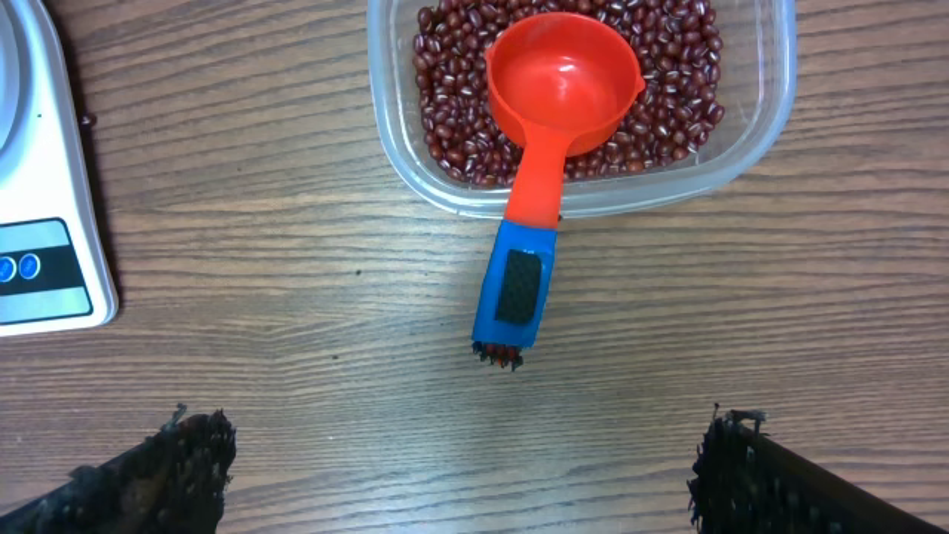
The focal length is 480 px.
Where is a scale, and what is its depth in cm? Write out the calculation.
Pixel: (57, 289)
Edge pixels: (58, 40), (58, 330)
Size in pixels = 330 - 40 = 290 px
Actual size ~ 15.7 cm
Depth = focal length * actual size / size in pixels = 480 * 15.7 / 290 = 26.0 cm
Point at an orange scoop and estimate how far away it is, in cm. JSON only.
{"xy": [565, 80], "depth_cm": 22.6}
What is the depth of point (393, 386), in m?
0.276
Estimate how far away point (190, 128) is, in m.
0.268
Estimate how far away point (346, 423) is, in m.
0.280
